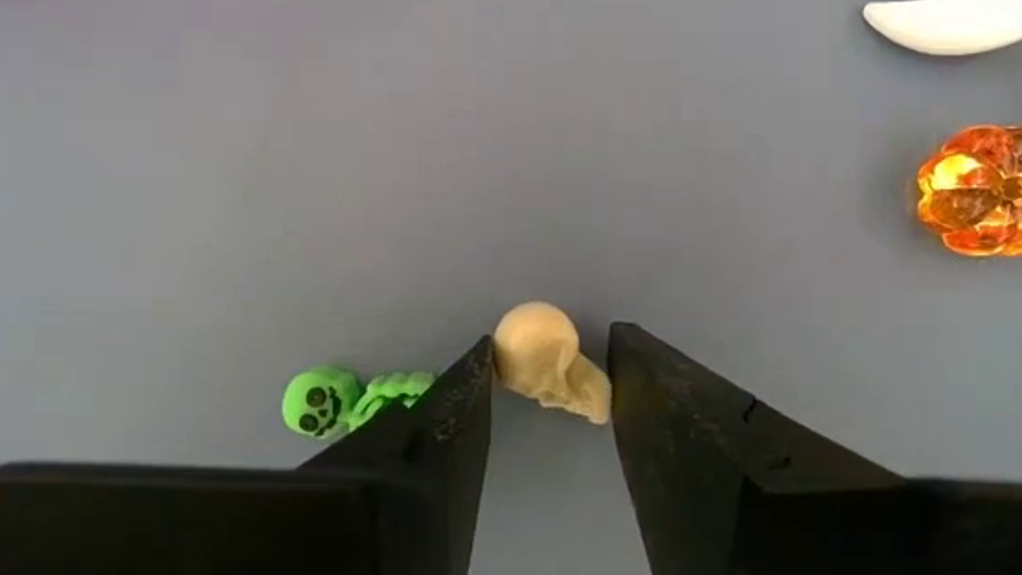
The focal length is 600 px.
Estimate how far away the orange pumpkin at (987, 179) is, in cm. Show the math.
Physical span: about 2.3 cm
Edges: (987, 125), (987, 254)
Apparent span = 254 - 125 = 129 px
Depth = focal length * physical span / apparent span = 600 * 2.3 / 129 = 10.7 cm
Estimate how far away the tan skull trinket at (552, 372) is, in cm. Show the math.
Physical span: about 1.4 cm
Edges: (538, 402), (576, 327)
Apparent span = sqrt((576 - 538)^2 + (402 - 327)^2) = 84 px
Depth = focal length * physical span / apparent span = 600 * 1.4 / 84 = 10.0 cm
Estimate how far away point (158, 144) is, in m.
0.116
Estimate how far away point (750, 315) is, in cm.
11.2
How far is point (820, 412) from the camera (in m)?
0.112
